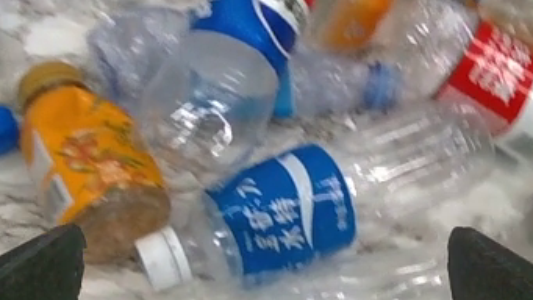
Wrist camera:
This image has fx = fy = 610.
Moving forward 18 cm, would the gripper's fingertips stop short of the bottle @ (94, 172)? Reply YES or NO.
NO
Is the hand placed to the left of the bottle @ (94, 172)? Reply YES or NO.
NO
